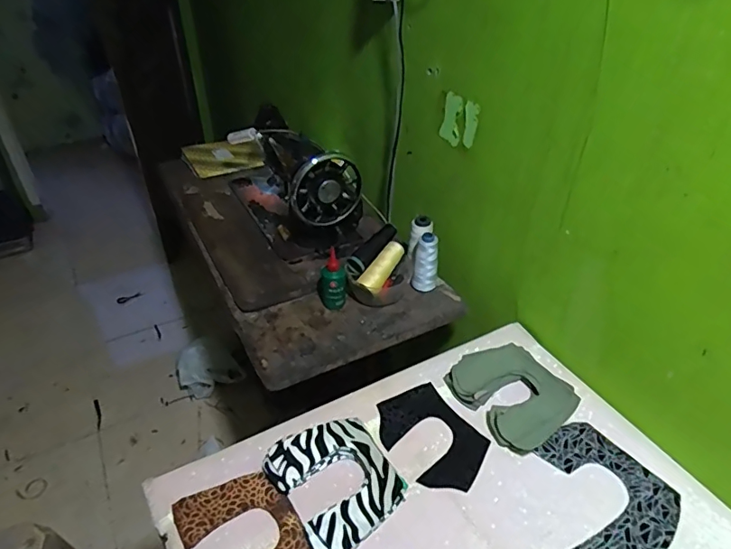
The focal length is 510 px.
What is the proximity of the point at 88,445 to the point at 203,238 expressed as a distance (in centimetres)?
88.0

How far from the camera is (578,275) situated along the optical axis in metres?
0.729

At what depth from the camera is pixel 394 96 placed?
97.0cm

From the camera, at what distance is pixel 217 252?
101.4cm

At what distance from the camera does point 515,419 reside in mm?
689

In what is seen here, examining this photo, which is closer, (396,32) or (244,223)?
(396,32)

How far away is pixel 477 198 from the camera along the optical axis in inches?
34.78

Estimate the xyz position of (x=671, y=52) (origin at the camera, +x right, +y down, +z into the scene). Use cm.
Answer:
(31.9, -23.0, 52.6)

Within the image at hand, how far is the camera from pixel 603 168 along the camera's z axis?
63.1 cm

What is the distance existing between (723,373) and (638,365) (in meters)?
0.120

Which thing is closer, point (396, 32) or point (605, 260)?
point (605, 260)

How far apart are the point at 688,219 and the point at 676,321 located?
0.427 feet

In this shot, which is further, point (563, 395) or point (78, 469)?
point (78, 469)

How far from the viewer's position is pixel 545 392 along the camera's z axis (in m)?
0.722

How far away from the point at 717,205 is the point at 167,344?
67.10 inches

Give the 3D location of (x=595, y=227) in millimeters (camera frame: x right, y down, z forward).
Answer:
(304, -63, 669)

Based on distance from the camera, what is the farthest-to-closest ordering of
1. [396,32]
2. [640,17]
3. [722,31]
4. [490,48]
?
[396,32] > [490,48] > [640,17] > [722,31]

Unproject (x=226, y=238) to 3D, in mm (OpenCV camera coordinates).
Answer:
(-288, -74, 1051)

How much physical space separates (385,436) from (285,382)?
0.636ft

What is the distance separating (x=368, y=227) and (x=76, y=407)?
1.131 m

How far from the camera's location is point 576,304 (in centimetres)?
75.5

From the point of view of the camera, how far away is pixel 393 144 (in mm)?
1023

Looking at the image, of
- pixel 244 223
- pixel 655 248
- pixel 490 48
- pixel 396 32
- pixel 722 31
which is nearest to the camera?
pixel 722 31
